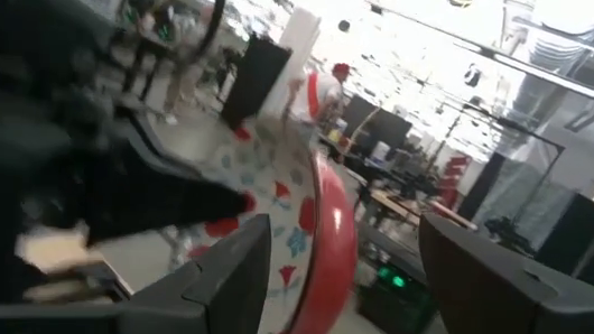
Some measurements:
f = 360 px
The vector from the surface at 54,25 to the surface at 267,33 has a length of 529 cm.
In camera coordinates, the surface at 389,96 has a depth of 427 cm.
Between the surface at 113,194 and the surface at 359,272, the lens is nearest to the surface at 113,194.
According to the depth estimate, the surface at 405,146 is 346 cm from the camera.
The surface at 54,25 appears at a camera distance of 17 cm.
